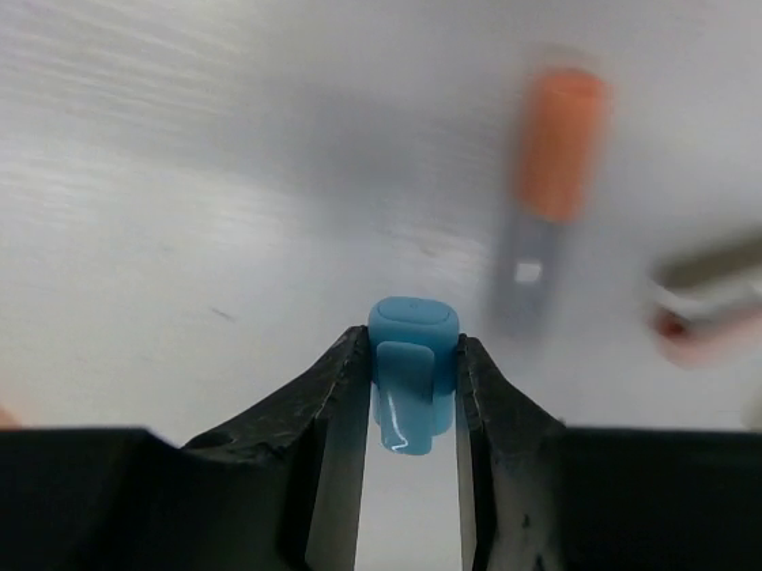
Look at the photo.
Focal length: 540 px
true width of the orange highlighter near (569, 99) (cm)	2
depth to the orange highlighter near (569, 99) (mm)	157
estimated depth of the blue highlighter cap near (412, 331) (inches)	5
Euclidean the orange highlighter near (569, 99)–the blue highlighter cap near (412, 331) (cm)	8
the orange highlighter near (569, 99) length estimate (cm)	10
